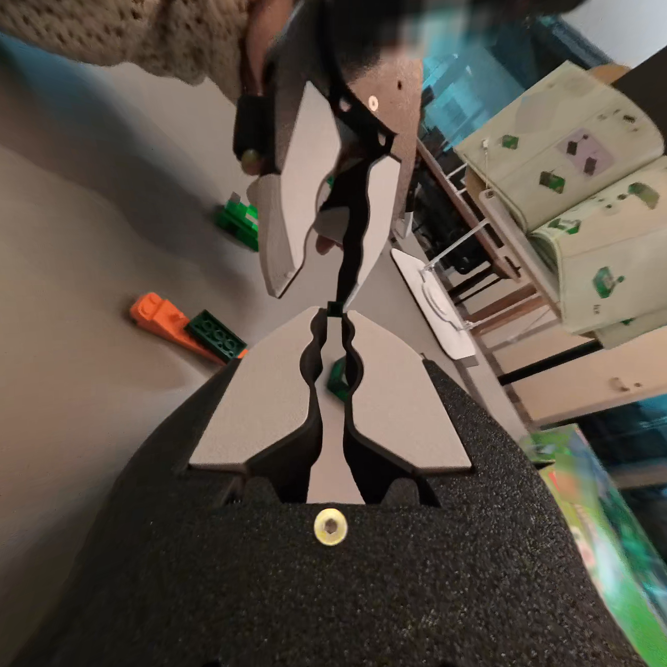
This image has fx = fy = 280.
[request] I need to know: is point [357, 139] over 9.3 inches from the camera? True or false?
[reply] False.
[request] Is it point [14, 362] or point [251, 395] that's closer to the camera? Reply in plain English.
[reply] In the comparison between point [14, 362] and point [251, 395], the closer to the camera is point [251, 395].
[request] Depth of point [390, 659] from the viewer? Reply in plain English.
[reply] The distance between the camera and point [390, 659] comes out to 1.4 inches.
